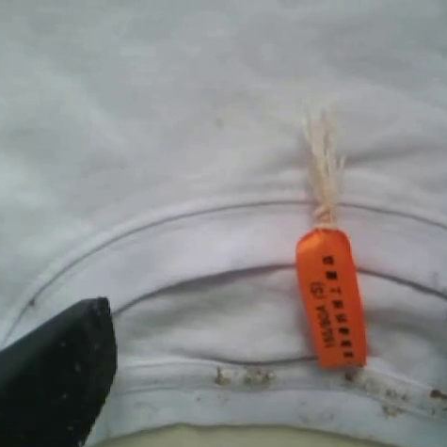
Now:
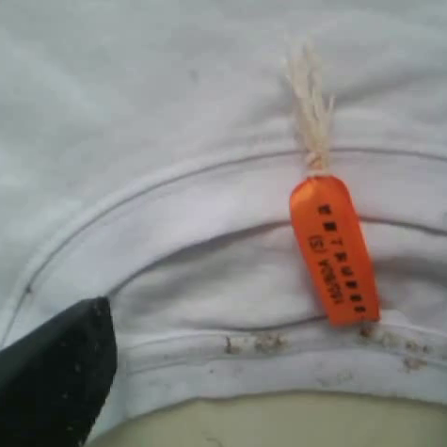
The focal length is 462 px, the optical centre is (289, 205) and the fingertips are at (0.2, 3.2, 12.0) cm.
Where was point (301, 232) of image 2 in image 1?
[304, 278]
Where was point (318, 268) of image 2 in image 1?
[315, 312]
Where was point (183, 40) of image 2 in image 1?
[210, 90]
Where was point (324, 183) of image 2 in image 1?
[330, 236]
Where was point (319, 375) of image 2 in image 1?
[302, 413]
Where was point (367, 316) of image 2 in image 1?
[354, 361]
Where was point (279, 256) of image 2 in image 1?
[276, 297]
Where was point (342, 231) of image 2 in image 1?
[341, 281]
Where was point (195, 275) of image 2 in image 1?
[195, 306]
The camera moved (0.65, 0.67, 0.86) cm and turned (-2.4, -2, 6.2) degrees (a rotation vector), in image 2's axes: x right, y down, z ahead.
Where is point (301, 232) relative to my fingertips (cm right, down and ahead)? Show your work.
Match in image 1: (304, 278)
Lens distortion: small
With the camera's turn undone = (304, 278) rotated by (2.4, 2, -6.2) degrees = (327, 256)
Disparity in x = 327 - 301 = 26 px
Pixels from centre = 327 - 289 = 38 px
Depth = (focal length · move right - pixels from centre · move ahead) / disparity = (462 · 0.65 - 38 · 0.86) / 26 = (300.3 - 32.68) / 26 = 267.62 / 26 = 10.3 cm
Right of the camera = (x - centre x) · depth / focal length = (301 - 289) · 10.3 / 462 = 0.3 cm
Down from the camera = (y - centre y) · depth / focal length = (232 - 205) · 10.3 / 462 = 0.6 cm
Offset = (right, down, depth) - fingertips = (0.3, 0.6, 10.3) - (0.2, 3.2, 12.0) = (0.1, -2.6, -1.7) cm
Would closing now pinch that exact spot? no
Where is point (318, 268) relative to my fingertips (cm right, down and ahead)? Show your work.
Match in image 1: (315, 312)
Lens distortion: small
With the camera's turn undone = (315, 312) rotated by (2.4, 2, -6.2) degrees = (341, 288)
Disparity in x = 341 - 318 = 23 px
Pixels from centre = 341 - 289 = 52 px
Depth = (focal length · move right - pixels from centre · move ahead) / disparity = (462 · 0.65 - 52 · 0.86) / 23 = (300.3 - 44.72) / 23 = 255.58 / 23 = 11.1 cm
Right of the camera = (x - centre x) · depth / focal length = (318 - 289) · 11.1 / 462 = 0.7 cm
Down from the camera = (y - centre y) · depth / focal length = (268 - 205) · 11.1 / 462 = 1.5 cm
Offset = (right, down, depth) - fingertips = (0.7, 1.5, 11.1) - (0.2, 3.2, 12.0) = (0.5, -1.7, -0.9) cm
Would closing now pinch that exact spot? no
